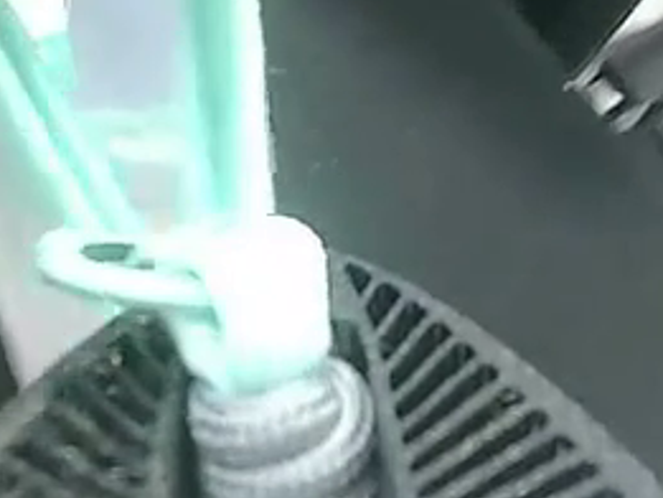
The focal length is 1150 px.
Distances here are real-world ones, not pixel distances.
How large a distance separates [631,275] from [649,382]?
0.155 ft

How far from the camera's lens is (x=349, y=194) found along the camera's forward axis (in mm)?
424

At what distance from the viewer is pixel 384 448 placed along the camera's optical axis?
106 mm

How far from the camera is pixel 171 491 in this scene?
102 millimetres

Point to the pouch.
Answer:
(97, 57)

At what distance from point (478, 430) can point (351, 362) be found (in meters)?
0.020

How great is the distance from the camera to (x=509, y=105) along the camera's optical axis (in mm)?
488

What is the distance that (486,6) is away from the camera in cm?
51.7

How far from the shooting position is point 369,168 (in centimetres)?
43.5

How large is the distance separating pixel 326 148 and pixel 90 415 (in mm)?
332

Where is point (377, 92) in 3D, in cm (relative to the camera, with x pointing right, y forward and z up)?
(1.8, 45.8, 6.2)

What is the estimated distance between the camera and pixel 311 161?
0.424 meters

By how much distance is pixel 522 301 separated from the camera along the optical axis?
0.434 m

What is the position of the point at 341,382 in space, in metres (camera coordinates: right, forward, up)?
(0.001, 0.116, -0.013)
